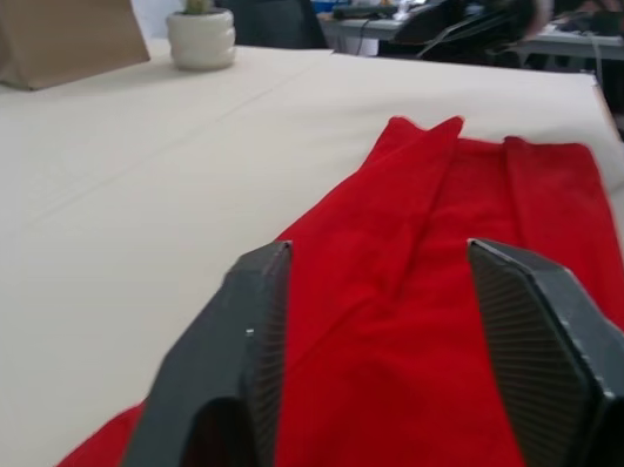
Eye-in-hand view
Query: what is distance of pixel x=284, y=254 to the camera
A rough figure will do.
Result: 4 in.
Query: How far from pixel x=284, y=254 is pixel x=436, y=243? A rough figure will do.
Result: 8 in.
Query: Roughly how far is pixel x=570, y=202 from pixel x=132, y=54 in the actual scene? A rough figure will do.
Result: 25 in.
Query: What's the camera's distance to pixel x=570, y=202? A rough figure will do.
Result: 12 in.
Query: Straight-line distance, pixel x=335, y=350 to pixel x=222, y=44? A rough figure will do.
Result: 24 in.
